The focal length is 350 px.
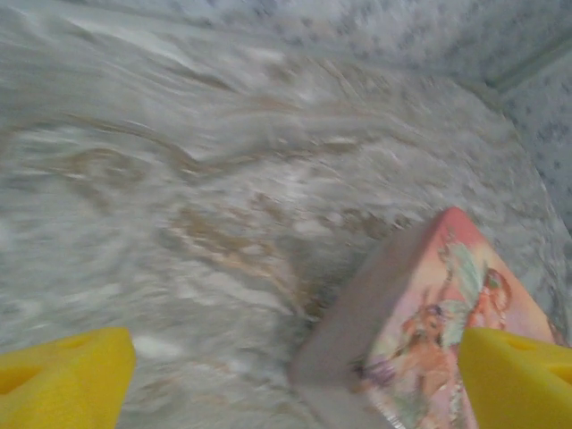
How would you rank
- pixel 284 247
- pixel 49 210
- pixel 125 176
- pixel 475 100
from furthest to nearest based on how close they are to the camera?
pixel 475 100, pixel 284 247, pixel 125 176, pixel 49 210

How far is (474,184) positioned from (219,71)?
0.387m

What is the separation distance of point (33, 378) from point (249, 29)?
1.220 ft

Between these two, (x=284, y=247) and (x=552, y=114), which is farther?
(x=552, y=114)

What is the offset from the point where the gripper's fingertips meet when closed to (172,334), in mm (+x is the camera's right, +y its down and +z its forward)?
(-74, 43, 132)

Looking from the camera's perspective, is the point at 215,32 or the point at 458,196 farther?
the point at 458,196

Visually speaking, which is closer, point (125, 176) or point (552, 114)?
point (125, 176)

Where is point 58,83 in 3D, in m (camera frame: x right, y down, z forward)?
(-0.160, -0.093, 0.246)

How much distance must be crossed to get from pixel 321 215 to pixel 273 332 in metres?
0.119

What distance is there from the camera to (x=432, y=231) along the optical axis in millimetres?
266

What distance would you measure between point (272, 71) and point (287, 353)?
0.274 meters

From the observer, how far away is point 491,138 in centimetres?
58.4

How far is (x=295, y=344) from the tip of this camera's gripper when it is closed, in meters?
0.186

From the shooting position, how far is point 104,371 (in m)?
0.082

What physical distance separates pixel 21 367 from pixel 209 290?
17.7cm

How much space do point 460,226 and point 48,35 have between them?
345 millimetres

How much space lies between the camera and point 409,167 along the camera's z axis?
1.424ft

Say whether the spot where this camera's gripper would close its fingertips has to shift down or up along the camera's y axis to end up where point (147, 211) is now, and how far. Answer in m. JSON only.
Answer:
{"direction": "up", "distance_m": 0.037}

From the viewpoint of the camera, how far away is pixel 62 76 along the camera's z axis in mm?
249

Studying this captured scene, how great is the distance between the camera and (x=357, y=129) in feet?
1.332

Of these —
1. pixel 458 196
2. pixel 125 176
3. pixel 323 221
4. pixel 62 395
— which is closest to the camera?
pixel 62 395

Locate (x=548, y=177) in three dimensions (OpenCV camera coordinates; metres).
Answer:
(0.485, -0.068, 0.636)

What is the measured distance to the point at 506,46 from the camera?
1.836 ft

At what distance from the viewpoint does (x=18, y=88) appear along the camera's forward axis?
23.1cm

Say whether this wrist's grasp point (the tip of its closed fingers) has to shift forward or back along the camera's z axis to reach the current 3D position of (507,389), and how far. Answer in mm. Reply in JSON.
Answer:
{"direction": "back", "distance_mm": 19}

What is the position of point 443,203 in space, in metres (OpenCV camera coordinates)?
(0.204, -0.014, 0.445)

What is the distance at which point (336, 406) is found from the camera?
21.6 cm
